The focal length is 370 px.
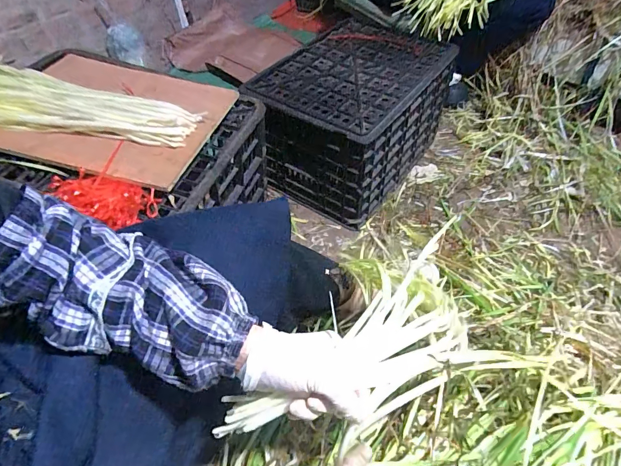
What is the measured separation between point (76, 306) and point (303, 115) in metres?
0.539

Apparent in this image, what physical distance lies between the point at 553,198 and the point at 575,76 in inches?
15.80

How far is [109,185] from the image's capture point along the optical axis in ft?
1.924

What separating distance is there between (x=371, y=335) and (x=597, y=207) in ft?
2.896

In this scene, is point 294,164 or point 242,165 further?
point 294,164

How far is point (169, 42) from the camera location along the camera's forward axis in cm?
131.5

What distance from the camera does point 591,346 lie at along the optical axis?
59.9cm

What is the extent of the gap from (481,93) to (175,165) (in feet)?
3.570

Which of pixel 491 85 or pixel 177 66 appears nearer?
pixel 491 85

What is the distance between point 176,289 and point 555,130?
1.099 m

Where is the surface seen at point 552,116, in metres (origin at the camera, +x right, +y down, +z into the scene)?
(0.690, -0.334, 1.016)

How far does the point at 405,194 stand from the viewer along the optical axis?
38.00 inches

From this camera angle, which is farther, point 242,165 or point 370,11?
point 370,11

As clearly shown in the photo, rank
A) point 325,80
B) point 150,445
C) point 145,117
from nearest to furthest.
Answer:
point 150,445 < point 145,117 < point 325,80

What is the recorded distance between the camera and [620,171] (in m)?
0.991

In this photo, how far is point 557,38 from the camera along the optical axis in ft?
3.373

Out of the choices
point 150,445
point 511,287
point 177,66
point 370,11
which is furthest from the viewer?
point 177,66

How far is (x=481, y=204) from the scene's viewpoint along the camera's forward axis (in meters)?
0.941

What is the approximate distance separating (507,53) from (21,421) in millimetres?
1364

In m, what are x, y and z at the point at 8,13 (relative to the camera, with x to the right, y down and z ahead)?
(-0.748, -0.546, 0.931)

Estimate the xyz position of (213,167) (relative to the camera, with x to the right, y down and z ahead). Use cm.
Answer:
(-16.5, -11.4, 63.8)

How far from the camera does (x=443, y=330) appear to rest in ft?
1.393

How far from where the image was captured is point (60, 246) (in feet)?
1.048
